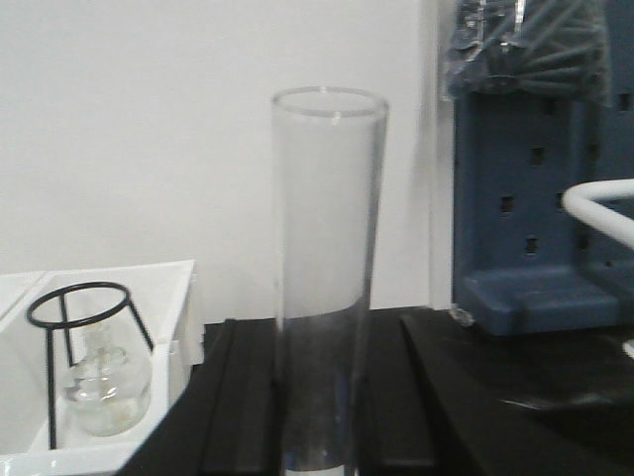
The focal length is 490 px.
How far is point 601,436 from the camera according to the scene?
18.40 inches

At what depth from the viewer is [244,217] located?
598 millimetres

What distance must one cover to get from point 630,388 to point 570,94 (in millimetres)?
298

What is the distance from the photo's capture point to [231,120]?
0.564 metres

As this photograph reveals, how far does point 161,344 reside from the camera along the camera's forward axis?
376 mm

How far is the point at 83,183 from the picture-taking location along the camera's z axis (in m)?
0.567

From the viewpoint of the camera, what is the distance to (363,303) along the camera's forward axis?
3.94 inches

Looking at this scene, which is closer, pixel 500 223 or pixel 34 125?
pixel 34 125

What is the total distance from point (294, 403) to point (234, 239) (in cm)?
51.6

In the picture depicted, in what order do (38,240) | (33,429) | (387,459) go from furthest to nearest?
(38,240) → (33,429) → (387,459)

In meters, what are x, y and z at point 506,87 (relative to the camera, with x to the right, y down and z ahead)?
(0.192, -0.136, 0.494)

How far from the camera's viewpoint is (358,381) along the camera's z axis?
0.312 feet

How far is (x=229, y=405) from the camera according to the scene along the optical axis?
8.2 centimetres

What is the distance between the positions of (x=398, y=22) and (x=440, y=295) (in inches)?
13.37

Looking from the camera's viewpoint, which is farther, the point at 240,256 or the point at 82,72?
the point at 240,256

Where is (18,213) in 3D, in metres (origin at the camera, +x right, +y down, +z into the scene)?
(-0.342, -0.011, 0.570)

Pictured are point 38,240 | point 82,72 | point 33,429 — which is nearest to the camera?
point 33,429

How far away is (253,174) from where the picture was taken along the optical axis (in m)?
0.584

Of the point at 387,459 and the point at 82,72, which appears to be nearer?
the point at 387,459

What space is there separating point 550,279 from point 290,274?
586 mm

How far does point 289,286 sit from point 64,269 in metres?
0.580

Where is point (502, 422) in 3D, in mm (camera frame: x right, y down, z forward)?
(27, 29, 72)

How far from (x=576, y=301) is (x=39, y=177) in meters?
0.619
